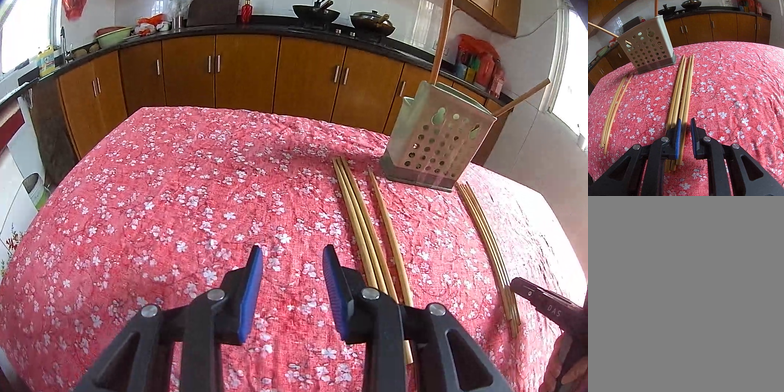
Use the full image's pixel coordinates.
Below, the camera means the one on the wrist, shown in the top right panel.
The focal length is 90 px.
Prompt: What distance separates point 743,129 from the camera, in cm? Return JSON.
Response: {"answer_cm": 10.9}

Prompt: Tell me the distance from the viewpoint to point 612,75. [cm] Return JSON.
Response: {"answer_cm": 36.4}

Prompt: I want to know how far the perforated grey utensil holder at 647,49 is from the camera. [cm] Return JSON.
Response: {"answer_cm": 20.8}

Prompt: What is the distance between the camera and point 715,60, in cm? Return JSON.
Response: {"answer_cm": 22.3}

Prompt: Point 732,168 is less than 12 centimeters from camera, true? Return JSON.
Response: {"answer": true}

Prompt: Order point 739,91 and point 617,46 by distance to the camera: which is closest? Return JSON.
Response: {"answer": "point 739,91"}

